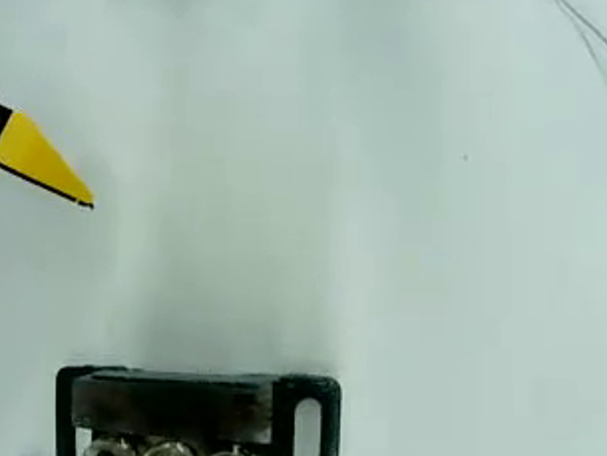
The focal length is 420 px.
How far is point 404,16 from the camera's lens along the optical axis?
0.25 metres

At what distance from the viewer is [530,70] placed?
24.2 centimetres

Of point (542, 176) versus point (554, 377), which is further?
point (542, 176)

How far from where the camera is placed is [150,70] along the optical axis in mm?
227

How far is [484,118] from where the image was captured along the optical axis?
0.744 feet

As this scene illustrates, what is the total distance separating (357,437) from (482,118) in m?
0.18

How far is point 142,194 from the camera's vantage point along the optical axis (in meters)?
0.20

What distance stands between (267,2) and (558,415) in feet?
0.96

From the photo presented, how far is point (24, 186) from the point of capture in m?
0.20

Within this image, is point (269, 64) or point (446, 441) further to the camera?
point (269, 64)

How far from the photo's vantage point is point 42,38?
23.7 cm

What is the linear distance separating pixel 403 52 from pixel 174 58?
5.34 inches

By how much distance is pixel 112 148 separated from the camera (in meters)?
0.21

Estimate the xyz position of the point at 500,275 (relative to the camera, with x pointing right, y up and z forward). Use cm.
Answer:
(10.3, -2.1, 20.1)

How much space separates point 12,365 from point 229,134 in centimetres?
16.9

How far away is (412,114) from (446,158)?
3.0 centimetres

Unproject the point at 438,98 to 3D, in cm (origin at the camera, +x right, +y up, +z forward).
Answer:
(8.0, 7.5, 22.9)

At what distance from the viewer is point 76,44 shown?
235mm

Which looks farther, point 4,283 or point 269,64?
point 269,64

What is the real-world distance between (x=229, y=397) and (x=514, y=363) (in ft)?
0.47

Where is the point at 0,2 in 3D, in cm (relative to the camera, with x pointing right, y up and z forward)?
(-23.8, 20.6, 25.4)
